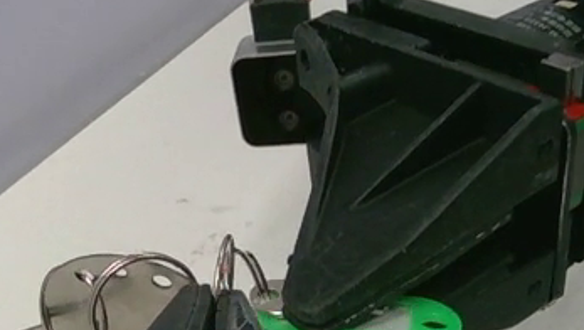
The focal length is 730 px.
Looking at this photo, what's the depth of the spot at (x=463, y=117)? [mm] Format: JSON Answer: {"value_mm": 195}
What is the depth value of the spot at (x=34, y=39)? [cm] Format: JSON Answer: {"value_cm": 61.8}
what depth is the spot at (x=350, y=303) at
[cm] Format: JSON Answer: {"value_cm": 16.7}
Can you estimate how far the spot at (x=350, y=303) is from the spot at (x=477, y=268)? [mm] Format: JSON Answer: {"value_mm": 43}
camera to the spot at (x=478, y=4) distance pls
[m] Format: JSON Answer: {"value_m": 0.622}
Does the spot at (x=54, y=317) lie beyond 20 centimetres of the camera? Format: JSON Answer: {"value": false}
